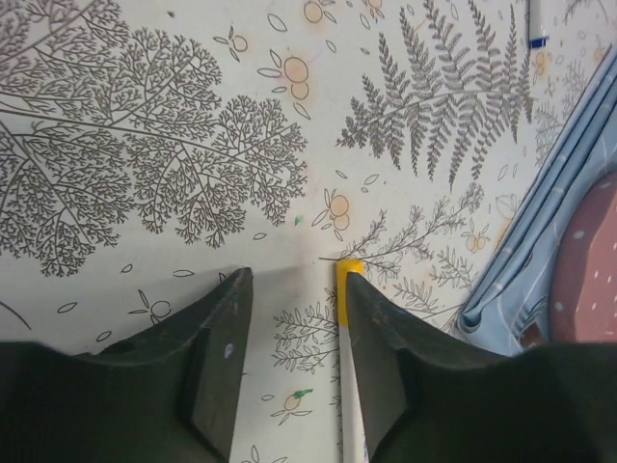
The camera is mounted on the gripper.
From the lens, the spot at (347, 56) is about 16 centimetres away.
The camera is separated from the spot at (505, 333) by 25 centimetres.
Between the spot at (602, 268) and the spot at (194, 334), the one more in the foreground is the spot at (194, 334).
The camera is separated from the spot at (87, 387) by 4 centimetres.
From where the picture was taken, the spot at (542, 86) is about 24 centimetres away.
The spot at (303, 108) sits 15 centimetres from the camera.
